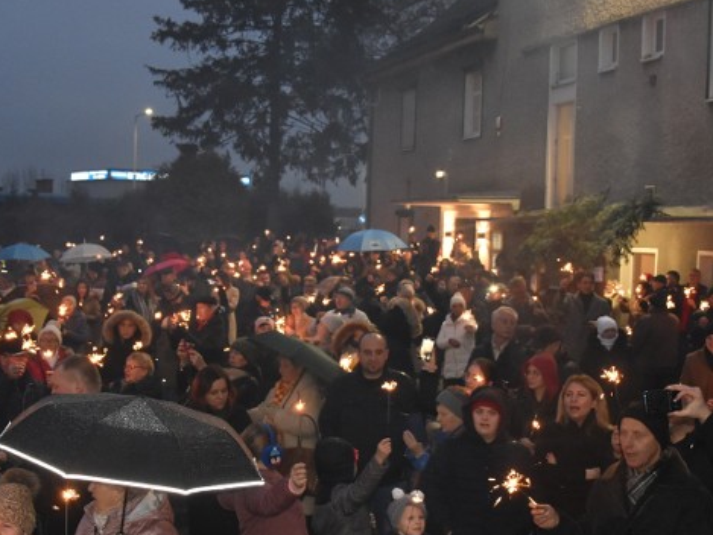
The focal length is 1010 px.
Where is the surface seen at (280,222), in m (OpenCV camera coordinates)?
(-3.29, -1.92, 43.66)

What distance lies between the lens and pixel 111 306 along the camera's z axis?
1569cm

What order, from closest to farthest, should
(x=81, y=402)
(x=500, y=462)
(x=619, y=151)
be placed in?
(x=81, y=402), (x=500, y=462), (x=619, y=151)

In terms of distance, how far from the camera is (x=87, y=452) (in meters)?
4.48

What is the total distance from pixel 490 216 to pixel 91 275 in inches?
413

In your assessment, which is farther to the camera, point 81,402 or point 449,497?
point 449,497

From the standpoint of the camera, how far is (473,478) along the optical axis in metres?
6.08

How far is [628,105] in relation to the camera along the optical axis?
67.5 feet

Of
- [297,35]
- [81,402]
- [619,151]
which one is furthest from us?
[297,35]

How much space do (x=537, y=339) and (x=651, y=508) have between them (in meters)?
5.00

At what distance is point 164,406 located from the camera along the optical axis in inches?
193

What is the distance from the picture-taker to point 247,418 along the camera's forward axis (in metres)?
7.51

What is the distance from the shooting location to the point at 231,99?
4484 centimetres

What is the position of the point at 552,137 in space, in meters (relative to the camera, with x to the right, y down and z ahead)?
(4.63, -3.06, 24.07)

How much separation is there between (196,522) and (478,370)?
2.35 m

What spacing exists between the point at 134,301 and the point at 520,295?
17.6 feet

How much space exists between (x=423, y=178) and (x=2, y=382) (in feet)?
81.6

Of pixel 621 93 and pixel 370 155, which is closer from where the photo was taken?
pixel 621 93

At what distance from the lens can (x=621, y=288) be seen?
20.2 m

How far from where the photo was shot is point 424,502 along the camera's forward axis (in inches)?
236

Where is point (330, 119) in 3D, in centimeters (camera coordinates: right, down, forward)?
(-118, -668, 4598)

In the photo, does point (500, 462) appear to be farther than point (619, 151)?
No

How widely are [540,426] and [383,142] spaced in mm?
29237
